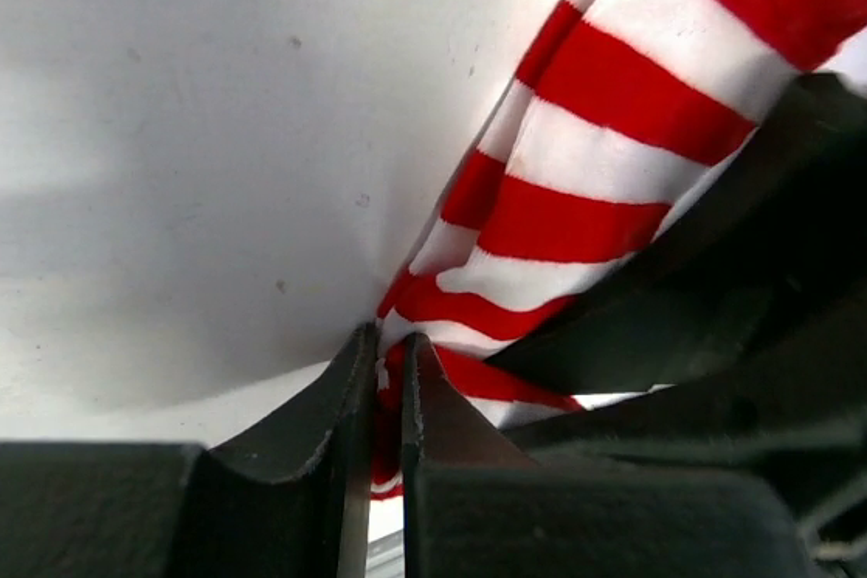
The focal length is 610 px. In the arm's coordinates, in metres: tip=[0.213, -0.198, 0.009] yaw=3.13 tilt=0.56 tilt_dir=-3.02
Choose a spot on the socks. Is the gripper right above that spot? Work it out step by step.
Socks: pixel (622, 98)
Where the gripper would land: (383, 329)
Offset right in the picture ≈ 0.050 m
Offset up in the picture ≈ 0.057 m
Picture right, in the arm's axes = (cos(yaw), sin(yaw)) = (cos(3.13), sin(3.13)) = (-1.000, 0.012)
Picture up, in the arm's axes = (-sin(yaw), cos(yaw)) = (-0.012, -1.000)
Move = offset right * picture right + offset up * picture up = 0.050 * (-1.000, 0.012) + 0.057 * (-0.012, -1.000) = (-0.051, -0.056) m
New position = tip + move = (0.213, -0.198) + (-0.051, -0.056) = (0.162, -0.254) m
Distance to move = sqrt((-0.051)^2 + (-0.056)^2) = 0.076 m
Lined up (within 0.02 m)? 0.076 >= 0.02, so no
